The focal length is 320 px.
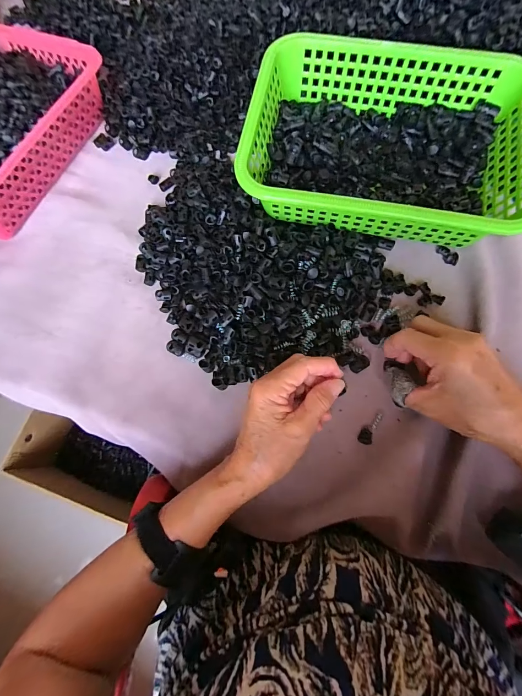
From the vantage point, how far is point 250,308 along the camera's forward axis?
0.337 m

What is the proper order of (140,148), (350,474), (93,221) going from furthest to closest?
(140,148) → (93,221) → (350,474)

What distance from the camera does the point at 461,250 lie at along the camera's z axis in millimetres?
367

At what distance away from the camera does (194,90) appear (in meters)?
0.457

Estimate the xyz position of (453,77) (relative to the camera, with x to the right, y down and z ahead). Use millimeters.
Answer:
(219, -307, 358)

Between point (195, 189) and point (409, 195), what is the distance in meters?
0.258

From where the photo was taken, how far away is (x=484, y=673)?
0.252 meters

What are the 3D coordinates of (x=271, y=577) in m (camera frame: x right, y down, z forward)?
(0.010, 0.213, 0.293)

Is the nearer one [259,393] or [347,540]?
[259,393]

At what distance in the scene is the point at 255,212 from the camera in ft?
1.232

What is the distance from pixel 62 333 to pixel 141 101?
35.6cm

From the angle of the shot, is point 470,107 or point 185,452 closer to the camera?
point 185,452

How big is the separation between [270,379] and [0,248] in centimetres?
42.5

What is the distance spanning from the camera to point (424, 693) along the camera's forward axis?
0.712 feet

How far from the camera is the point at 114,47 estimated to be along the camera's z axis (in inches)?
20.88

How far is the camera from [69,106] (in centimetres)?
41.8

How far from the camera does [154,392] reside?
328mm

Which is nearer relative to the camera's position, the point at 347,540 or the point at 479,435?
the point at 479,435

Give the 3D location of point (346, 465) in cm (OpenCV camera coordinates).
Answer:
(8.2, 11.3, 30.4)

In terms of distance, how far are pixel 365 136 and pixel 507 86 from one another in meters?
0.151

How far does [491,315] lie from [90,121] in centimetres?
58.9

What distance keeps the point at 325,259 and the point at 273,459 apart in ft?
0.688

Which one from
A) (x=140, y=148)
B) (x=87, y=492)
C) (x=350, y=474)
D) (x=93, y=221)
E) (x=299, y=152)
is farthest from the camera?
(x=87, y=492)
